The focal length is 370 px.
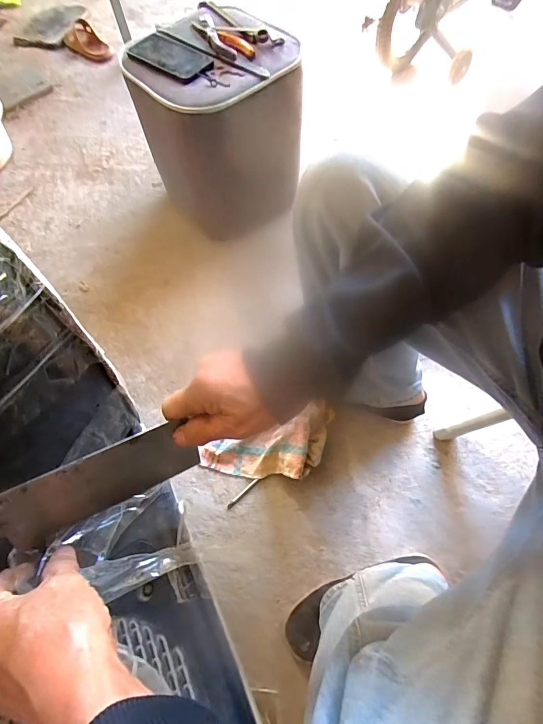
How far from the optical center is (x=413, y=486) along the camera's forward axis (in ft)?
2.13

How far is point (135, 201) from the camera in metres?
0.92

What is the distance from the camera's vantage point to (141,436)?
284mm

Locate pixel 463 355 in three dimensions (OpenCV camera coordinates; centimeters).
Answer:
(19.6, -0.7, 37.7)

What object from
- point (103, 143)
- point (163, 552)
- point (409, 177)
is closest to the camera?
point (163, 552)

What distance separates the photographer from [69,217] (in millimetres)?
899

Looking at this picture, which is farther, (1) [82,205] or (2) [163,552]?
(1) [82,205]

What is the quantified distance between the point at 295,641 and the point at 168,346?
56.2cm

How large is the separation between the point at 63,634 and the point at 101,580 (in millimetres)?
84

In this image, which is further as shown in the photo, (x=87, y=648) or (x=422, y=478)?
(x=422, y=478)

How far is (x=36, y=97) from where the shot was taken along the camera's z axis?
1055 millimetres

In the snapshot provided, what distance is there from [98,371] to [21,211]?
0.84 meters

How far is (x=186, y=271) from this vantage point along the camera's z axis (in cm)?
85.4

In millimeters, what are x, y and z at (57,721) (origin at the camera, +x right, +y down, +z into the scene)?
(-103, 173, 173)

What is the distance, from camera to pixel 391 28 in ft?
3.33

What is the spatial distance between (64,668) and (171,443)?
0.15 m

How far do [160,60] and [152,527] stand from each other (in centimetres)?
72.1

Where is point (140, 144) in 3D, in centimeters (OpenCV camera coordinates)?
(-36.1, -59.9, 100.2)

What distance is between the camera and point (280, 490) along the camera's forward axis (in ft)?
2.11

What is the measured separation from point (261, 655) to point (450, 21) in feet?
5.30

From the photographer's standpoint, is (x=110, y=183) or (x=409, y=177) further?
(x=409, y=177)

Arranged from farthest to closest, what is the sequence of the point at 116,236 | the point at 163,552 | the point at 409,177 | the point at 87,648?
the point at 409,177, the point at 116,236, the point at 163,552, the point at 87,648

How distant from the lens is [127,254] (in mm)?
866
